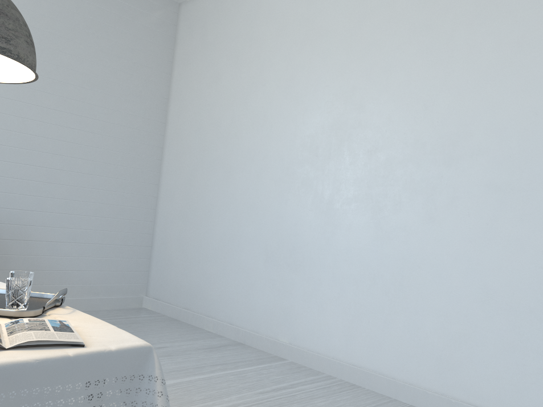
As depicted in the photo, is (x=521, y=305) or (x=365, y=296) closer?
(x=521, y=305)

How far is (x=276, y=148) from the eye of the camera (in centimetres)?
471

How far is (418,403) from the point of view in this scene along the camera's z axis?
346cm

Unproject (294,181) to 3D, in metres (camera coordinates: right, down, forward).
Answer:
(0.20, -0.19, 4.51)

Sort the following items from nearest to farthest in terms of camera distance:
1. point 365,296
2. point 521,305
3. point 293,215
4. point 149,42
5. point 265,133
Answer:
point 521,305 → point 365,296 → point 293,215 → point 265,133 → point 149,42

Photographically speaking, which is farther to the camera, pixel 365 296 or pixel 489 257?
pixel 365 296

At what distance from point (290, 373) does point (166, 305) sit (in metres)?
2.15

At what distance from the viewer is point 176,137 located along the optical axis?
231 inches

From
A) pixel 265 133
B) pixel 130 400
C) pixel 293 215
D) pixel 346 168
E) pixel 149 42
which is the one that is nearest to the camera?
pixel 130 400

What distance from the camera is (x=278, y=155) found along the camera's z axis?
4.68m

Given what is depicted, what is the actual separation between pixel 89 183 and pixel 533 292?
4.31 m

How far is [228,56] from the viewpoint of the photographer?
5341mm

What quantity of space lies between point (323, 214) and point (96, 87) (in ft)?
9.54

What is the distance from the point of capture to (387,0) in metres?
4.02

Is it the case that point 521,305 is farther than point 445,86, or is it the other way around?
point 445,86

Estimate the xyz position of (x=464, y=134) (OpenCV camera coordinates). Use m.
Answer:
(1.32, -0.47, 3.47)

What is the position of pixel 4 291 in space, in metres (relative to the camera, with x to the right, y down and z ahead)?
(-1.16, 0.38, 2.18)

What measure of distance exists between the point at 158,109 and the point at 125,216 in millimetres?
1329

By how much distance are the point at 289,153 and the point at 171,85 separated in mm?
2209

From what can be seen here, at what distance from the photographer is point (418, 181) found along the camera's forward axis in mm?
3669

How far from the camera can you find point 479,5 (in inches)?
138

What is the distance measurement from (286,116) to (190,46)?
6.19 feet

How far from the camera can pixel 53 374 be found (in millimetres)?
1381
